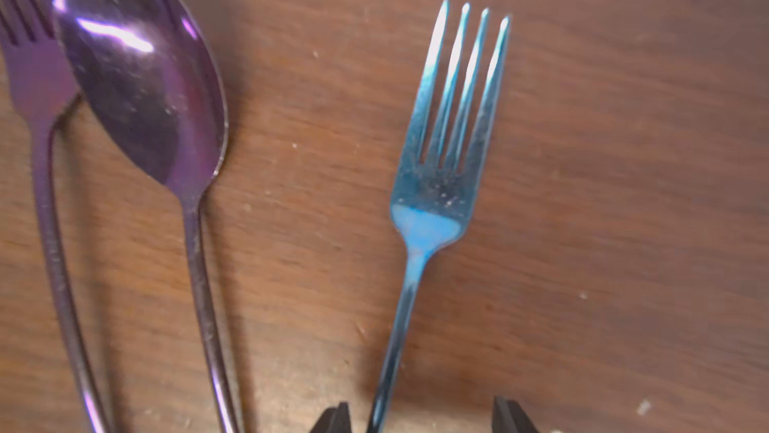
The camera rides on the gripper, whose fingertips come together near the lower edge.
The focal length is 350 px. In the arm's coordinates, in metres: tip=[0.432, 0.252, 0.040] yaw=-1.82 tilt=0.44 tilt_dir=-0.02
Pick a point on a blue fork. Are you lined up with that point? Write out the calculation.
Blue fork: pixel (440, 172)
Going straight down, the gripper lands at: (406, 398)
Gap right in the picture: about 0.009 m
Gap up in the picture: about 0.064 m
Picture right, in the arm's axes = (cos(yaw), sin(yaw)) = (cos(-1.82), sin(-1.82)) = (-0.247, -0.969)
Picture up, in the arm's axes = (-sin(yaw), cos(yaw)) = (0.969, -0.247)
Move = gap right * picture right + gap up * picture up = 0.009 * (-0.247, -0.969) + 0.064 * (0.969, -0.247) = (0.060, -0.025) m
Target = tip + move = (0.432, 0.252) + (0.060, -0.025) = (0.492, 0.227) m
Distance to move = sqrt(0.060^2 + (-0.025)^2) = 0.065 m
Lined up (within 0.02 m)? 0.065 >= 0.02, so no
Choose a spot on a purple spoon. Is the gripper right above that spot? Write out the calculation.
Purple spoon: pixel (141, 71)
Going straight down, the gripper lands at: (406, 398)
Gap right in the picture: about -0.068 m
Gap up in the picture: about 0.087 m
Picture right, in the arm's axes = (cos(yaw), sin(yaw)) = (cos(-1.82), sin(-1.82)) = (-0.247, -0.969)
Picture up, in the arm's axes = (-sin(yaw), cos(yaw)) = (0.969, -0.247)
Move = gap right * picture right + gap up * picture up = -0.068 * (-0.247, -0.969) + 0.087 * (0.969, -0.247) = (0.101, 0.044) m
Target = tip + move = (0.432, 0.252) + (0.101, 0.044) = (0.533, 0.296) m
Distance to move = sqrt(0.101^2 + 0.044^2) = 0.110 m
Lined up (within 0.02 m)? 0.110 >= 0.02, so no
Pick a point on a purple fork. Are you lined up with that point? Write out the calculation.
Purple fork: pixel (22, 50)
Going straight down, the gripper lands at: (406, 398)
Gap right in the picture: about -0.116 m
Gap up in the picture: about 0.098 m
Picture right, in the arm's axes = (cos(yaw), sin(yaw)) = (cos(-1.82), sin(-1.82)) = (-0.247, -0.969)
Picture up, in the arm's axes = (-sin(yaw), cos(yaw)) = (0.969, -0.247)
Move = gap right * picture right + gap up * picture up = -0.116 * (-0.247, -0.969) + 0.098 * (0.969, -0.247) = (0.124, 0.088) m
Target = tip + move = (0.432, 0.252) + (0.124, 0.088) = (0.556, 0.340) m
Distance to move = sqrt(0.124^2 + 0.088^2) = 0.152 m
Lined up (within 0.02 m)? 0.152 >= 0.02, so no
